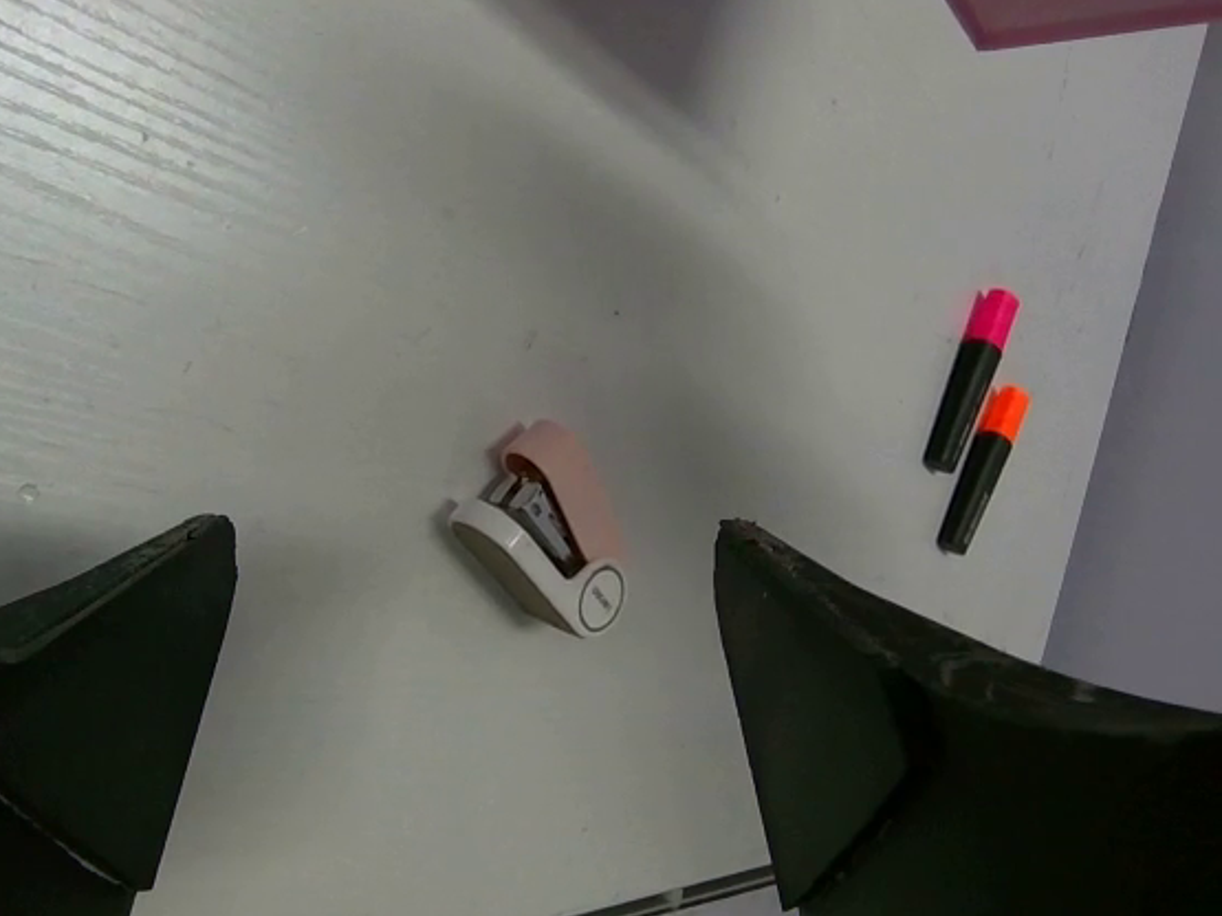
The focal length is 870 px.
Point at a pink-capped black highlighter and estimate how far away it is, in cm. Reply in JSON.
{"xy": [994, 311], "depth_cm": 47.3}
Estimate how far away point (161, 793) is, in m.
0.121
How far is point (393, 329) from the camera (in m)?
0.231
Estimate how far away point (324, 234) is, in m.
0.213
